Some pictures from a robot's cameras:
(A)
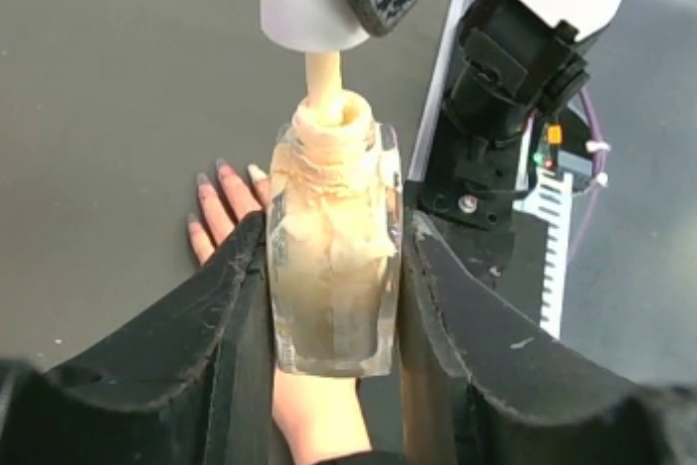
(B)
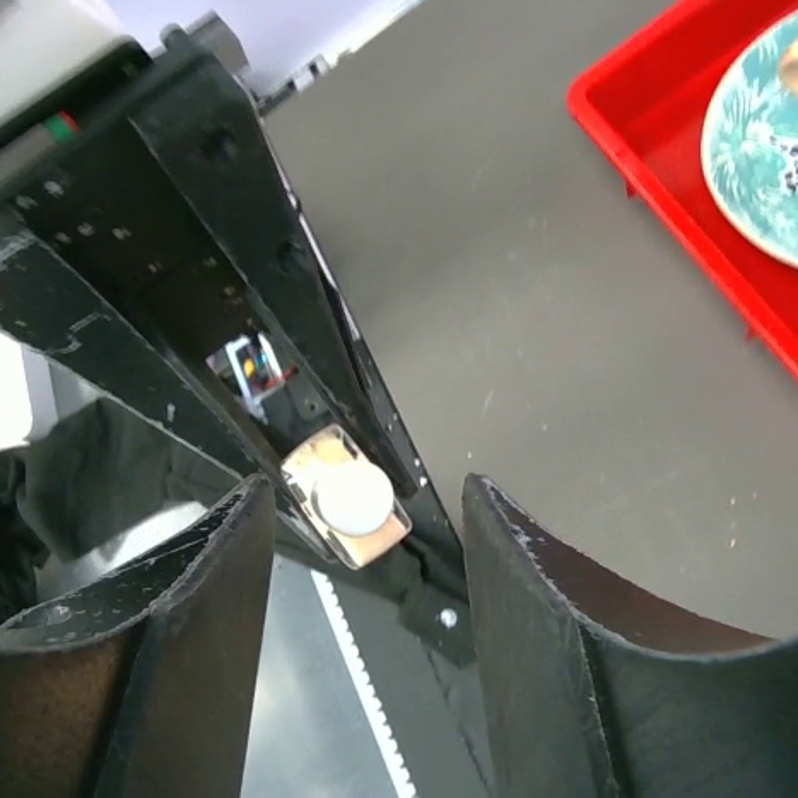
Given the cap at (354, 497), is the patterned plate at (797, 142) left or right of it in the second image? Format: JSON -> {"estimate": "right"}
